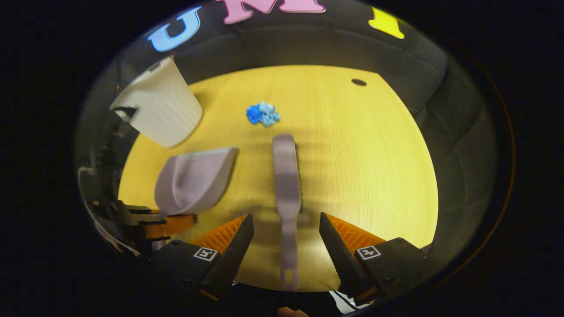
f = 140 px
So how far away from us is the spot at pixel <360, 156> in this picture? 21.4 cm
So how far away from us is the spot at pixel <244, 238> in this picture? 11.3 cm
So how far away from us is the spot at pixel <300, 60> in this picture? 36.7 cm
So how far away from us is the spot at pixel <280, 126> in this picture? 26.5 cm
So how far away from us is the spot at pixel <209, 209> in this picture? 20.4 cm
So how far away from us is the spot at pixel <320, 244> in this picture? 16.2 cm
